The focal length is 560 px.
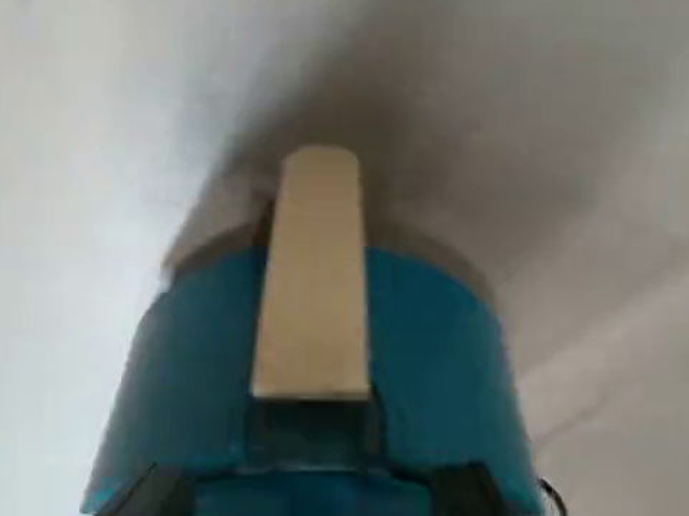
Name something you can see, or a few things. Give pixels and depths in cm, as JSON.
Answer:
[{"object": "tan upright handle", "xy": [312, 271], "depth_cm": 18.9}]

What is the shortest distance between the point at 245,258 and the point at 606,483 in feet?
1.320

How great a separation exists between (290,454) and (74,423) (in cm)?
30.5

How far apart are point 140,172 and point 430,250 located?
15.3 cm

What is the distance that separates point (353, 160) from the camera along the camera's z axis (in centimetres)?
23.5

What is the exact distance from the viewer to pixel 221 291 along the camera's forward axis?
251 millimetres

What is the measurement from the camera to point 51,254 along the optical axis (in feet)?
1.011

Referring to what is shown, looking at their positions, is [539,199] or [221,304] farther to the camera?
[539,199]

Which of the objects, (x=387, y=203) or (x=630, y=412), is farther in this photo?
(x=630, y=412)

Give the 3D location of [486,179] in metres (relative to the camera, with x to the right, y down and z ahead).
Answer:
(0.069, -0.038, 0.275)

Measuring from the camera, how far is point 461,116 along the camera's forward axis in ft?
0.832

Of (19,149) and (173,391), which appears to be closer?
(173,391)

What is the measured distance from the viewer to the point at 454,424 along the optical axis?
0.698ft

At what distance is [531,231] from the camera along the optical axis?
0.295 meters

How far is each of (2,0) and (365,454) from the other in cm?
22.2

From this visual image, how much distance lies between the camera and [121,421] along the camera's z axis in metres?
0.230

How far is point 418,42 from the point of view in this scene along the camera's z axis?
233 mm

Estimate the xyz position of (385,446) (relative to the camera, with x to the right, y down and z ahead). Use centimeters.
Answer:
(1.4, 6.6, 19.2)
